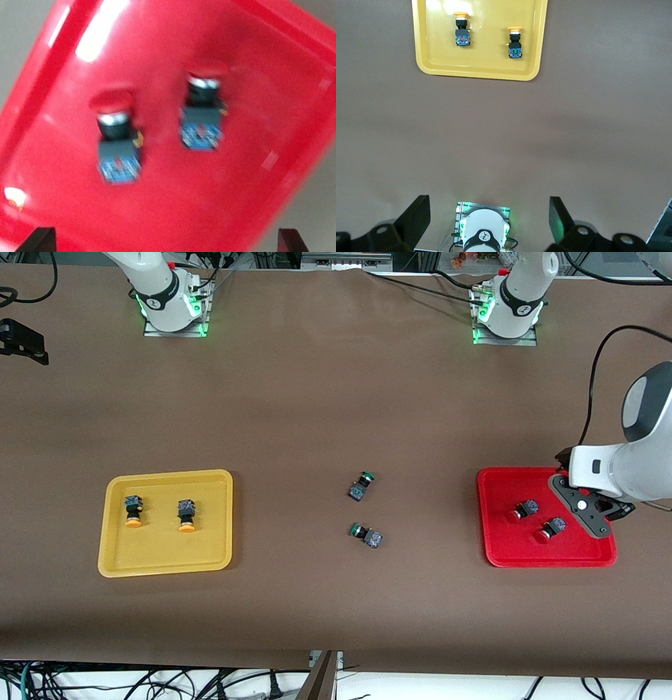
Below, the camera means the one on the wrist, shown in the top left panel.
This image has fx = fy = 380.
Operator: 50 cm forward along the gripper axis — would that still leave it short of the tray @ column 267, row 177? (yes/no)
Robot: No.
Operator: I need to center on the tray @ column 267, row 177. Shift left or right?
Robot: right
